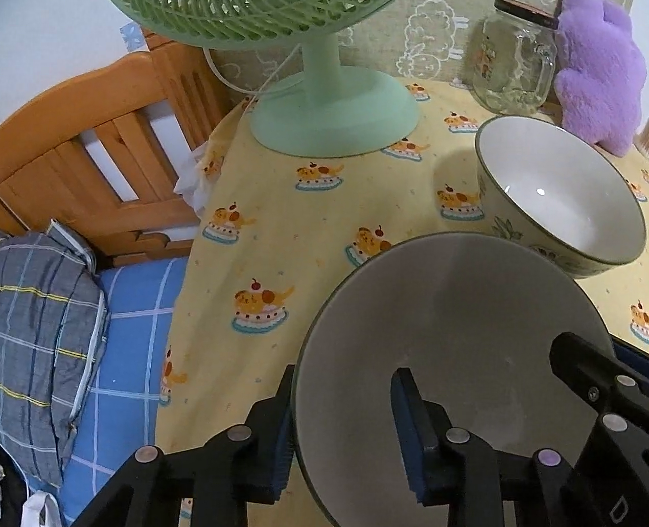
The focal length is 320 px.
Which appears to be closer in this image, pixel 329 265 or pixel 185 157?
pixel 329 265

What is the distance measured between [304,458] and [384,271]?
0.233 feet

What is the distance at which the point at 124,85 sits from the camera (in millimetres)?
316

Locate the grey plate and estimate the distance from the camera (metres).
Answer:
(445, 345), 0.128 metres

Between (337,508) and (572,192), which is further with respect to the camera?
(572,192)

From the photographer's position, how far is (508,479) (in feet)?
0.177

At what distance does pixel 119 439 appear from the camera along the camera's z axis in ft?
1.349

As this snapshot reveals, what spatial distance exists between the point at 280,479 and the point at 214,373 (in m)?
0.113

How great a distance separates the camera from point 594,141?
0.255 meters

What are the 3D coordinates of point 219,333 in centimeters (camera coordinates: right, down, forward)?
(-6.4, 4.1, 18.1)

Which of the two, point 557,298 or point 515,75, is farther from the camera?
point 515,75

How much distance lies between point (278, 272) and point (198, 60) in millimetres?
306

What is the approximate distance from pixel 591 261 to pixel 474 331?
72 mm

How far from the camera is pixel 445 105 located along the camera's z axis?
0.981 feet

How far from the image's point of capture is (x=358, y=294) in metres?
0.112

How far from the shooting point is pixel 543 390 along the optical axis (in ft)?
0.353

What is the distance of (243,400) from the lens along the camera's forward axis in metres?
0.157

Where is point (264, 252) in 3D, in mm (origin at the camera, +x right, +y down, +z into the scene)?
(-40, -8, 209)
